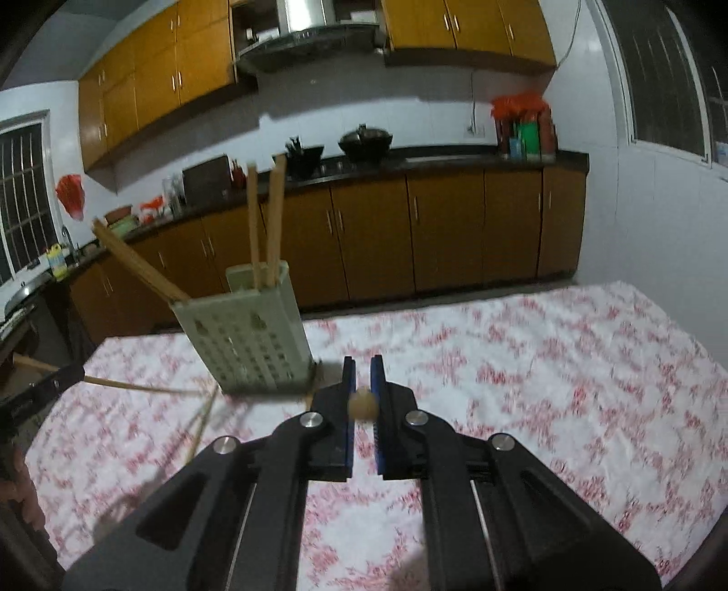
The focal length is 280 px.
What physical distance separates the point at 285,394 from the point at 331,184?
1.199 meters

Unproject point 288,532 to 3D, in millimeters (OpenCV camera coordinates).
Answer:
(-15, 48, 41)

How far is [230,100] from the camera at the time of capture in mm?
1458

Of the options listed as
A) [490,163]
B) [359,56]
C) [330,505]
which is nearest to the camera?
[330,505]

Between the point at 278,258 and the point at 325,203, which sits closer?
the point at 278,258

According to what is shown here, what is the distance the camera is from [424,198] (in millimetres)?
1335

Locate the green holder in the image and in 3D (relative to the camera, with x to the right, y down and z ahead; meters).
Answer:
[254,336], at (-0.111, 0.041, 0.272)

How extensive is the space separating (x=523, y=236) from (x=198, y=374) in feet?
5.432

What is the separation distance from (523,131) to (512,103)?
213 millimetres

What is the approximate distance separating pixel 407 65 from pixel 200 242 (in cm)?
177.3

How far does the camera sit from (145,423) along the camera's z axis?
27.1 centimetres

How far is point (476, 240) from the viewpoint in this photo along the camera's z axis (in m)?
1.438

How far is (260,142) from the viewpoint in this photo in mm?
1667

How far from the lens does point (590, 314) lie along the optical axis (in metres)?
0.351

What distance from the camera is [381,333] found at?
0.398m

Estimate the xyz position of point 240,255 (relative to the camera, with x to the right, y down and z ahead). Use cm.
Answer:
(-69.3, -23.5, 147.5)

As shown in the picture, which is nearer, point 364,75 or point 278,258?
point 278,258

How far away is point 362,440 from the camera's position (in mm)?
250
